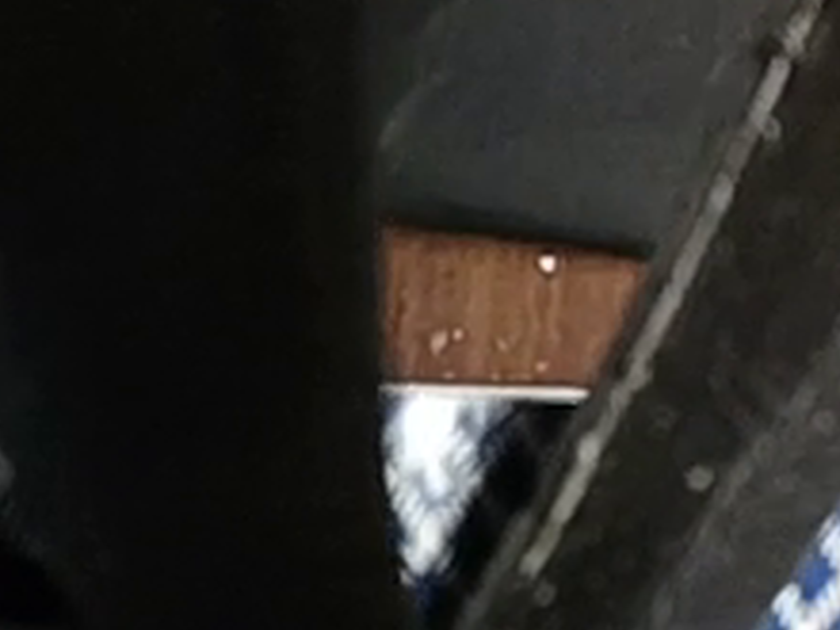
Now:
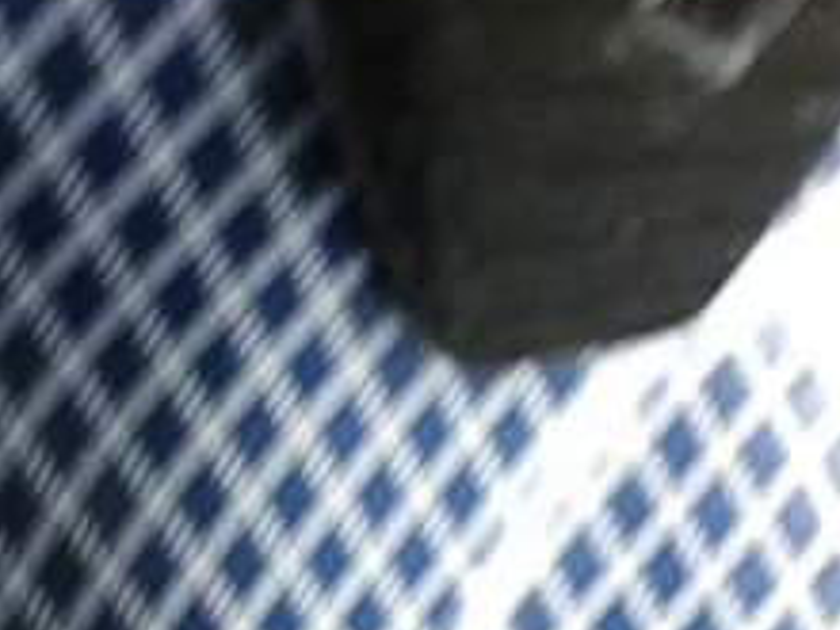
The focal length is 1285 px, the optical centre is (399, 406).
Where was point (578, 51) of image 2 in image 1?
moved
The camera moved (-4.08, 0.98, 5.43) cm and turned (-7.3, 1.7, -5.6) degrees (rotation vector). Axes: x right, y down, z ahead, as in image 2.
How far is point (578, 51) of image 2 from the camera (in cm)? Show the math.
Match in image 1: it moved, so can't triangulate
Depth by eye ~ 4.3 cm
